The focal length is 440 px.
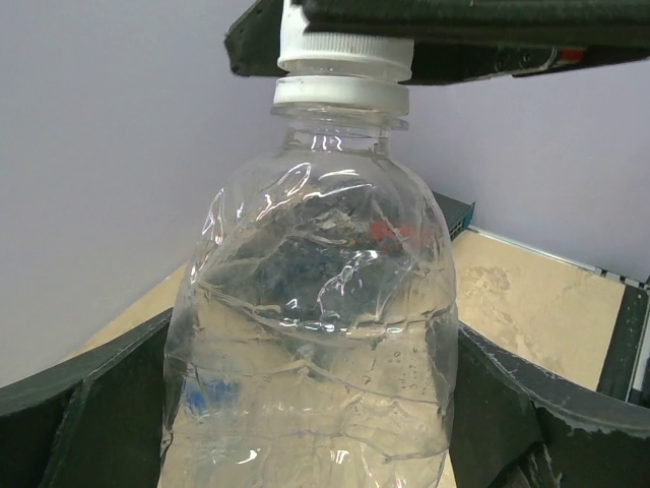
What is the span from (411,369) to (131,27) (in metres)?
0.68

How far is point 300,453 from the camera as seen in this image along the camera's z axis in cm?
10.2

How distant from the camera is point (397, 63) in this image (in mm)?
93

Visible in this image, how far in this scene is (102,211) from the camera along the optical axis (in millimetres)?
679

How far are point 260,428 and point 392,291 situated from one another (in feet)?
0.15

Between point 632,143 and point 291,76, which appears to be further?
point 632,143

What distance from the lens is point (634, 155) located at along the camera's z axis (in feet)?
2.16

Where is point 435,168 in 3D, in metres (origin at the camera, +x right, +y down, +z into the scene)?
(0.226, -0.155, 0.893)

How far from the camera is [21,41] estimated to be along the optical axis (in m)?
0.52

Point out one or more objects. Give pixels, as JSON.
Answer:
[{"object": "clear crinkled bottle", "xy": [312, 305]}]

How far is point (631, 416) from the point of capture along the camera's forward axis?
6.4 cm

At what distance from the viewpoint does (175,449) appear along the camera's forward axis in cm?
10.9

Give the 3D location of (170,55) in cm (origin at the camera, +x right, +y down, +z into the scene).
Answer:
(-23.9, -29.1, 67.9)

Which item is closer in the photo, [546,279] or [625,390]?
[625,390]

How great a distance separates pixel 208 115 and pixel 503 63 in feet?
2.35

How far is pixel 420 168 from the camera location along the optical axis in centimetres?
91.5

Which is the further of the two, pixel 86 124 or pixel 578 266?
pixel 578 266

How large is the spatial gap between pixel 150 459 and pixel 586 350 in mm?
692
